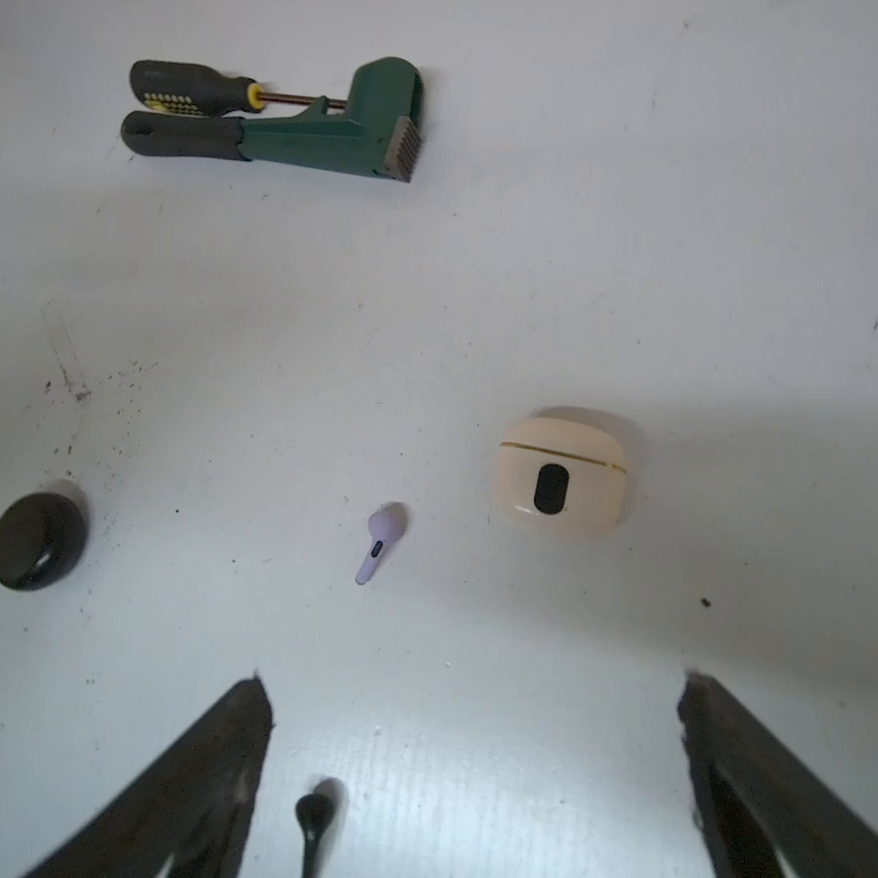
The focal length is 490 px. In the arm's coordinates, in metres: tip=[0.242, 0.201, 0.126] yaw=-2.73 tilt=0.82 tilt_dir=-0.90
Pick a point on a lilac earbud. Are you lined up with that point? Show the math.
Lilac earbud: at (386, 522)
Spot straight below the gripper: (542, 654)
Offset right in the image ≈ -0.068 m
Offset up in the image ≈ 0.050 m
Image right, in the arm's axes = (cos(yaw), sin(yaw)) = (cos(-2.73), sin(-2.73)) = (-0.916, -0.400)
Image up, in the arm's axes = (-sin(yaw), cos(yaw)) = (0.400, -0.916)
Move = offset right · image right + offset up · image up = -0.068 · (-0.916, -0.400) + 0.050 · (0.400, -0.916) = (0.082, -0.019) m
Target = tip + move = (0.242, 0.201) + (0.082, -0.019) = (0.324, 0.182) m
Distance to move = √(0.082² + (-0.019)²) = 0.084 m
Lined up (within 0.02 m)? 0.084 ≥ 0.02, so no
